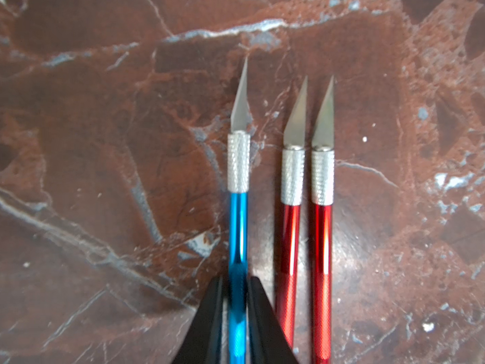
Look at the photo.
What's the approach distance from the fingertips to the bare blue-handled carving knife at (238, 231) (meters)? Close to 0.006 metres.
Estimate the sideways and vertical offset of the bare blue-handled carving knife at (238, 231) from the gripper's line of sight. Answer in meters. Slide 0.001 metres to the right and 0.023 metres up.
